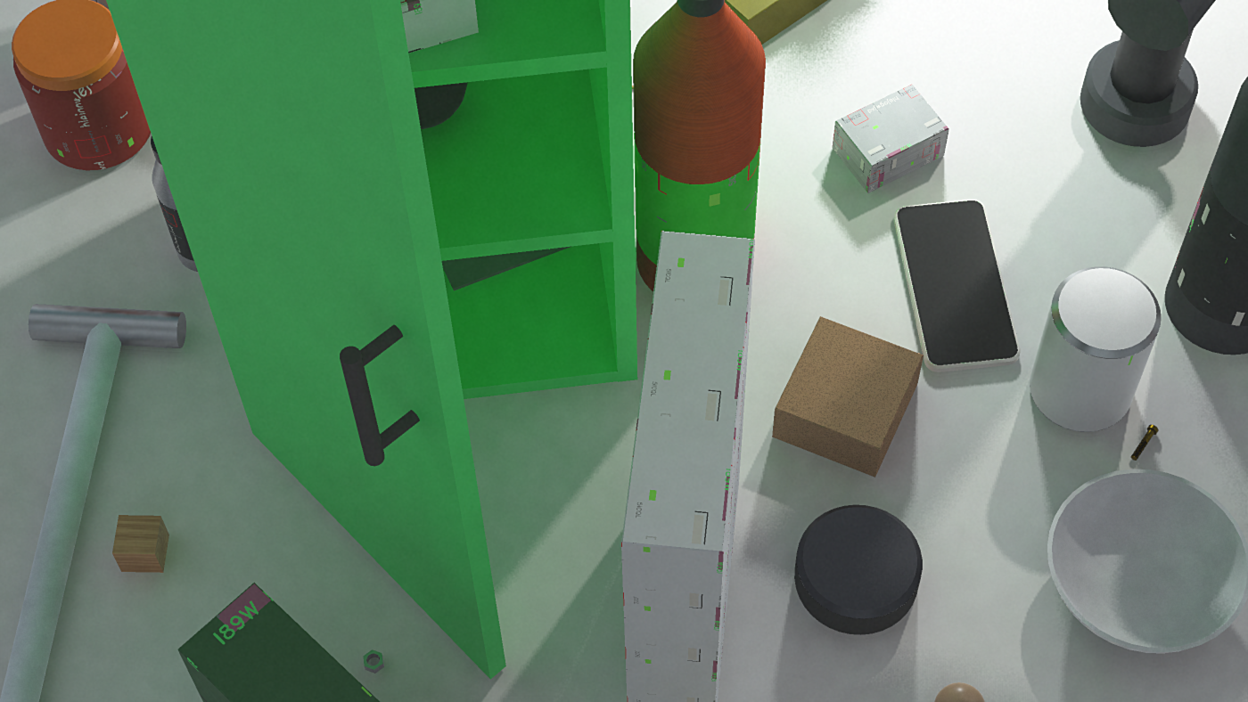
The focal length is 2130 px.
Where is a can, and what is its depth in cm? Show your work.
Location: (858, 569)
Opposite edges: (845, 633), (870, 506)
Span in the image = √((870 − 845)² + (633 − 506)²) = 129 px
True span ≈ 8.9 cm
Depth = focal length × true span / span in the image = 2130 × 8.9 / 129 = 147.0 cm
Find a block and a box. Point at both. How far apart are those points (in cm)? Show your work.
Block: pixel (141, 543), depth ≈ 145.4 cm
Box: pixel (847, 395), depth ≈ 149.1 cm
Offset across the image ≈ 49.7 cm
Depth offset = 149.1 − 145.4 = 3.7 cm
Straight-line distance = √(offset across the image² + depth offset²) = √(49.7² + 3.7²) = 49.8 cm
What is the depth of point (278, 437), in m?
1.47
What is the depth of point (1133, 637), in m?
1.43
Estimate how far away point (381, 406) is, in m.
1.21
